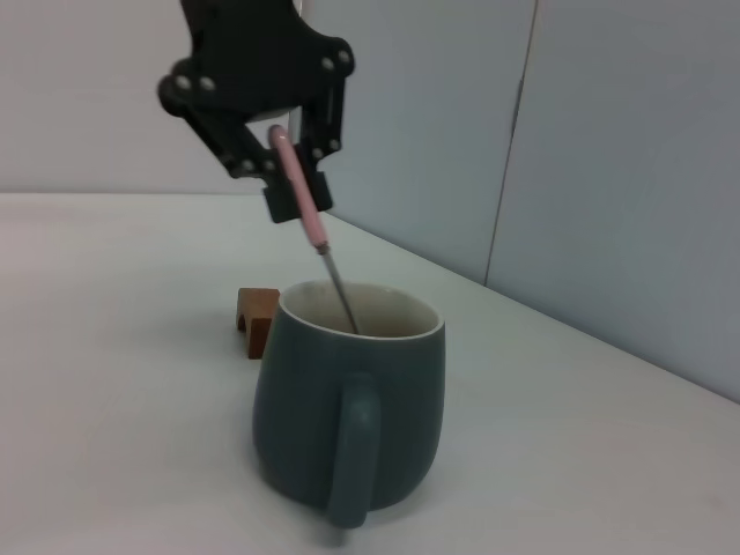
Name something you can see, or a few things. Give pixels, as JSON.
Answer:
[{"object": "pink spoon", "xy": [297, 190]}]

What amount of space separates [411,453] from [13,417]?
20.7 cm

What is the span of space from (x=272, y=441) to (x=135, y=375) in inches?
5.67

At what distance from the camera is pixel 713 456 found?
0.438 meters

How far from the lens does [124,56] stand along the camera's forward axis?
0.840 meters

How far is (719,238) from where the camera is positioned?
53.1 cm

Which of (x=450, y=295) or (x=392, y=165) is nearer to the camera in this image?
(x=450, y=295)

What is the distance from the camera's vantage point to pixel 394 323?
36.6 centimetres

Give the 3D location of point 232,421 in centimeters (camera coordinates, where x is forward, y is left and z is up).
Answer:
(39.1, 8.1, -7.9)

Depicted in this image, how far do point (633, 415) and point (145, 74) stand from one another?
687 millimetres

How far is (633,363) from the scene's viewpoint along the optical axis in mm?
573

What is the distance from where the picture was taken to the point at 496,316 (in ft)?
2.094

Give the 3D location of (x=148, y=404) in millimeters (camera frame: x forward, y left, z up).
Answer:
(396, 129, -70)

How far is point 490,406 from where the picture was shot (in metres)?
0.458

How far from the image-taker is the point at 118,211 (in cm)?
80.4

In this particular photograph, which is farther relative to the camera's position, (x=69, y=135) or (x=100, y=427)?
(x=69, y=135)

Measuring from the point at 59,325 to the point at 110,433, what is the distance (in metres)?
0.150

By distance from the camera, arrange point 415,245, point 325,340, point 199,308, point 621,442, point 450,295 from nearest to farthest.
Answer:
point 325,340 → point 621,442 → point 199,308 → point 450,295 → point 415,245
